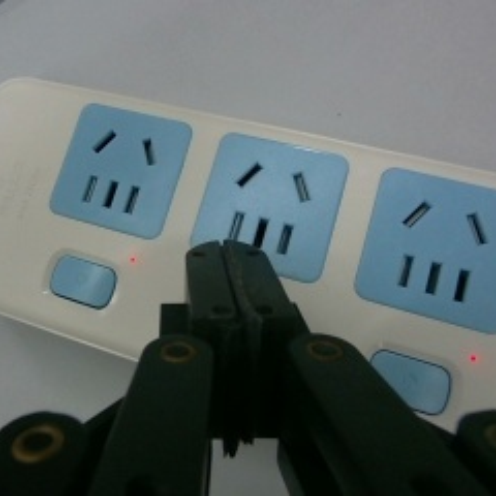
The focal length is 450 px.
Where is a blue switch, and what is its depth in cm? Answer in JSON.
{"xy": [83, 280], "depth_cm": 12.1}
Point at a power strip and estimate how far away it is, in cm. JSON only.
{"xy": [430, 269], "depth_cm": 10.6}
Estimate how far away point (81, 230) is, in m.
0.124
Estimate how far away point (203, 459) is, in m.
0.051
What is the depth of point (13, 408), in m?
0.148
